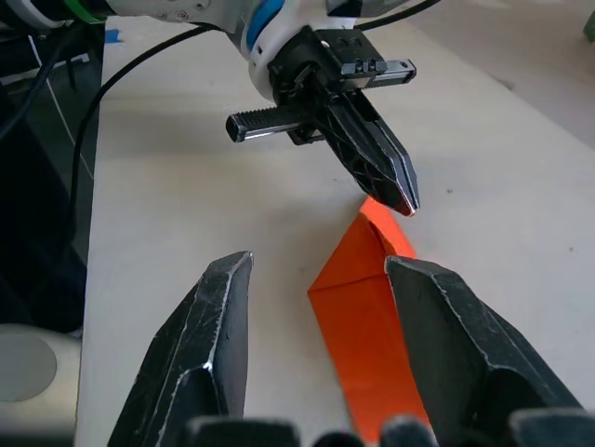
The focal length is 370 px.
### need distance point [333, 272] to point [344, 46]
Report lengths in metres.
0.120 m

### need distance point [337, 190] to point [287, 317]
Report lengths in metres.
0.105 m

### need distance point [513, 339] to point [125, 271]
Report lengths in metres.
0.195 m

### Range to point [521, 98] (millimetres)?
369 mm

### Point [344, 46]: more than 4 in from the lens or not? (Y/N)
Y

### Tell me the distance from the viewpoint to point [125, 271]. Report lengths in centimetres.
20.3 cm

